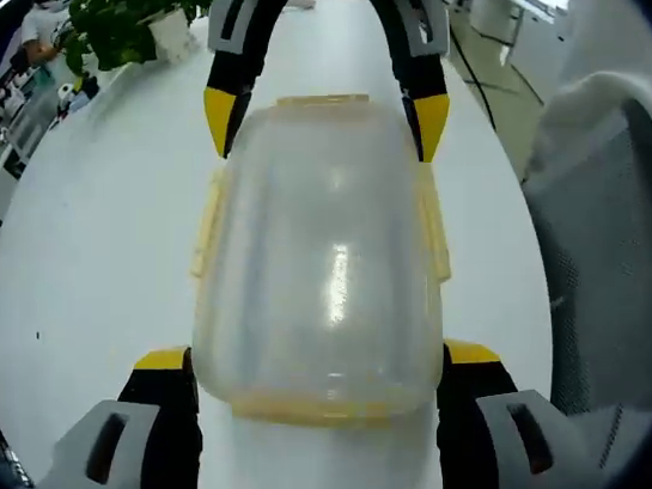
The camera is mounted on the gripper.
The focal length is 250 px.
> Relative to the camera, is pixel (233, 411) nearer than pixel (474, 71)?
Yep
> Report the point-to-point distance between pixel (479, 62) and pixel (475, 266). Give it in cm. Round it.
270 centimetres
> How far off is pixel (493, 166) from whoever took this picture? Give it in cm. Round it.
21 centimetres
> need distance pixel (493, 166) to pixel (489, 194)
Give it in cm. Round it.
4 centimetres
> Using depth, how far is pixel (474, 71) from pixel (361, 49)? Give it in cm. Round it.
220 centimetres
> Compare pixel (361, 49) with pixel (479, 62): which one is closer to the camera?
Pixel (361, 49)
